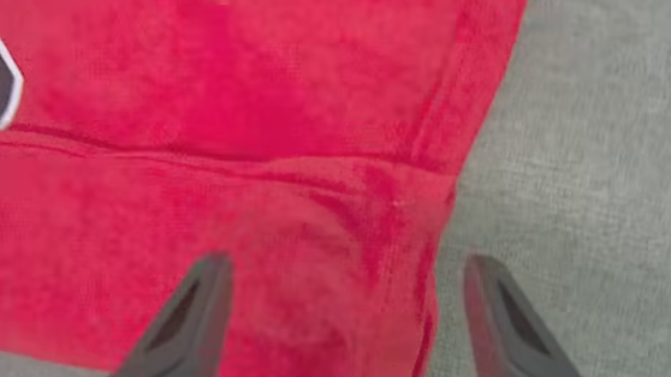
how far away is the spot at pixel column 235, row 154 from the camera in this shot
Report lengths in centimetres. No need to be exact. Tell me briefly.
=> Roughly 17 cm from the viewpoint.
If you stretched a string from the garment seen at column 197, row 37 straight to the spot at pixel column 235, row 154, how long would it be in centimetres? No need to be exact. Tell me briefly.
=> Close to 4 cm.
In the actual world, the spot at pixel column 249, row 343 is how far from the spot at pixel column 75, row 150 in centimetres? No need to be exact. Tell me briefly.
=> 7 cm
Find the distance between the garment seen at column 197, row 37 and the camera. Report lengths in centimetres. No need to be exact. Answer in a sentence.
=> The garment seen at column 197, row 37 sits about 18 cm away.
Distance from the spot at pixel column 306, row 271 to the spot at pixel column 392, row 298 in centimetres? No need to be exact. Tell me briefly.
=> About 2 cm, straight-line.
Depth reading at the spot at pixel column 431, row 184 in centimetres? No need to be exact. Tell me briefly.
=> About 16 cm from the camera.
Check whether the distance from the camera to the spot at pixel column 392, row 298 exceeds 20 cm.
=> no
